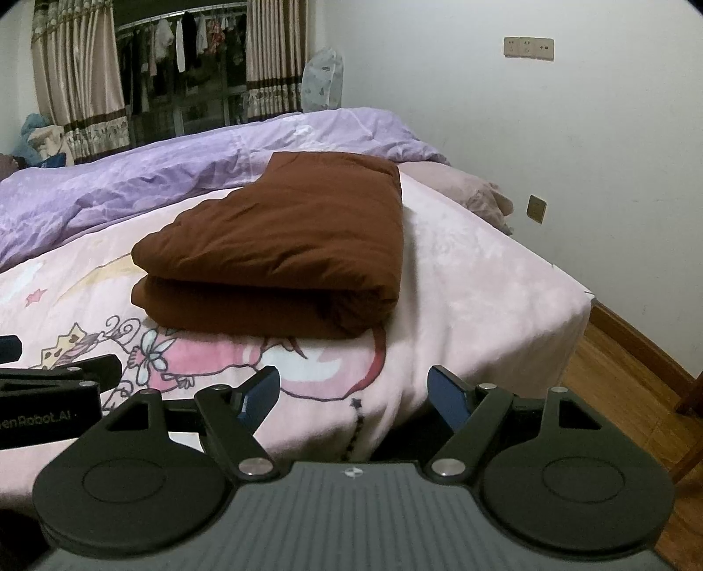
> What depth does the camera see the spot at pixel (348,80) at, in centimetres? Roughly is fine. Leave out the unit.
208
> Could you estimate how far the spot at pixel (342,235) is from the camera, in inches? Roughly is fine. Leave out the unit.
11
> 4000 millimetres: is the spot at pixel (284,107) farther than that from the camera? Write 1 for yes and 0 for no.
0
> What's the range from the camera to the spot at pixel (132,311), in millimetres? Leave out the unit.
334
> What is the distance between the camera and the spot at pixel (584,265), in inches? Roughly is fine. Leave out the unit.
41
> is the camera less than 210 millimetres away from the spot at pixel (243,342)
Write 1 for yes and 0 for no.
0
